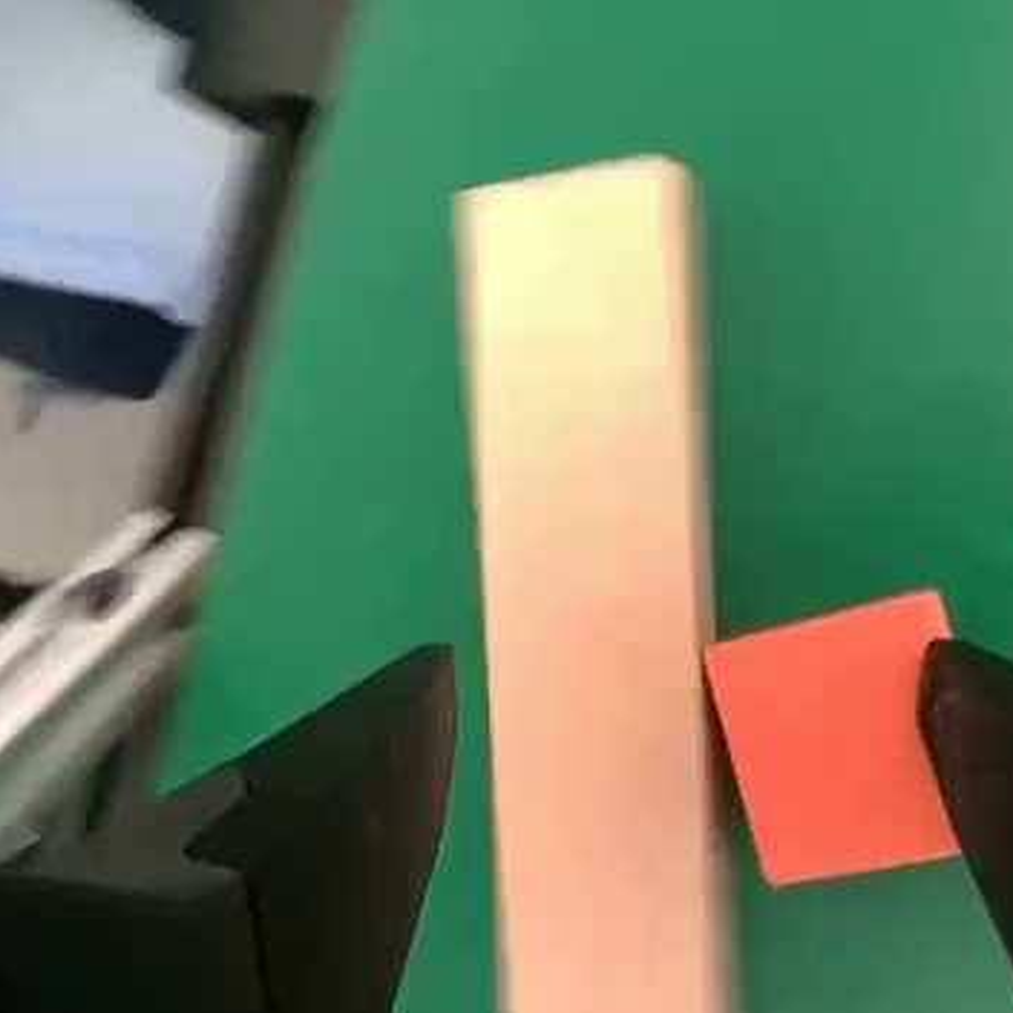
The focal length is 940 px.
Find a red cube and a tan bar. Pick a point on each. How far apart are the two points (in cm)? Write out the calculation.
Red cube: at (830, 738), depth ~ 11.1 cm
Tan bar: at (579, 574), depth ~ 12.1 cm
Difference across the image ~ 3.5 cm
Depth difference = 12.1 - 11.1 = 1.0 cm
Straight-line distance = sqrt(difference across the image**2 + depth difference**2) = sqrt(3.5**2 + 1.0**2) = 3.6 cm
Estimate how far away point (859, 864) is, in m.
0.11
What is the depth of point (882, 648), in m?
0.11
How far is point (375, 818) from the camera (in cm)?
7.8
